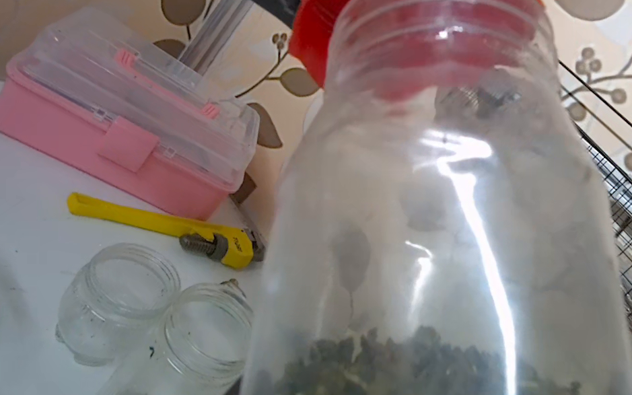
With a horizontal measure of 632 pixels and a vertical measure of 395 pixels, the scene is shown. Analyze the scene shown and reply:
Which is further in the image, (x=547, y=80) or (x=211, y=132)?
(x=211, y=132)

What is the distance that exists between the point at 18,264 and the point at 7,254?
0.045ft

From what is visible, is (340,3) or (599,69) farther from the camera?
(599,69)

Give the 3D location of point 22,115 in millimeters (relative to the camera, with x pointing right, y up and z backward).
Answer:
(-327, 95, -627)

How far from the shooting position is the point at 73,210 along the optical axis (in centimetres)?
60.2

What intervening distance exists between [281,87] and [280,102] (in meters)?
0.026

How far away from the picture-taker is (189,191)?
0.674 metres

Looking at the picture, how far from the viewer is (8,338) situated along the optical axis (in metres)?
0.459

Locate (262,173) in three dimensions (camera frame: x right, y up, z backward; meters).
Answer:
(-0.083, 0.043, -0.831)

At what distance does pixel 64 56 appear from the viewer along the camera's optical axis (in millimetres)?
601

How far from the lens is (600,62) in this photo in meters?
0.506

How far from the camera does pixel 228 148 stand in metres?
0.669

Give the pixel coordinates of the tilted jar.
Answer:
(443, 201)

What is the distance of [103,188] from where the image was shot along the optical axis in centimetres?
66.2

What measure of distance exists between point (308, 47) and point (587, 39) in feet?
1.759

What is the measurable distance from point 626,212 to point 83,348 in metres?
0.556

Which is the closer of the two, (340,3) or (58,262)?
(340,3)

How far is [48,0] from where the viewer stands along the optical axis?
0.736 metres
